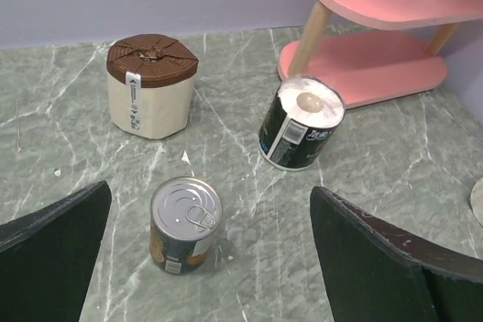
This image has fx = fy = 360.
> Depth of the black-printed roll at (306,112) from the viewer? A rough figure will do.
about 49 cm
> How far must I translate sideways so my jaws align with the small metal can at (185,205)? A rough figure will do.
3 cm to the left
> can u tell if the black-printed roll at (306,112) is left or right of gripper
right
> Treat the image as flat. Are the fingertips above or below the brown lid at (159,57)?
below
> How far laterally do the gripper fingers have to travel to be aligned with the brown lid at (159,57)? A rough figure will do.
8 cm to the left
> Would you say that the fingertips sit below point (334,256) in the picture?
no
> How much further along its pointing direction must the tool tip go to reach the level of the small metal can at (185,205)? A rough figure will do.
about 11 cm
